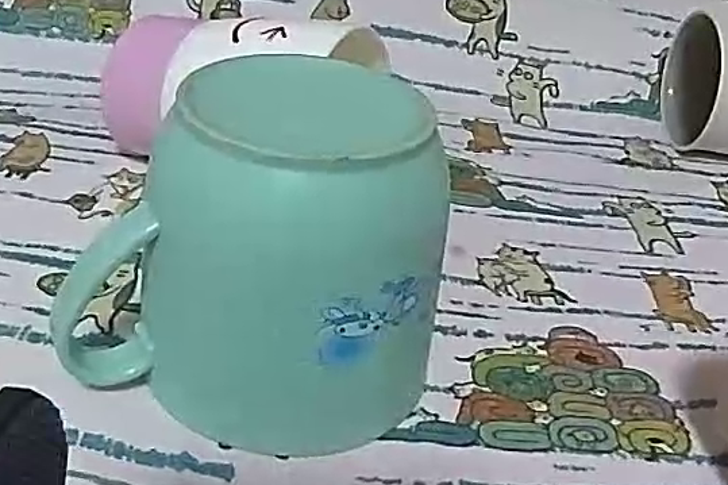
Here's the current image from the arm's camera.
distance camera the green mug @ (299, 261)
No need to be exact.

~20 centimetres

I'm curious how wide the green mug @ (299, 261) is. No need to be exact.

~8 centimetres

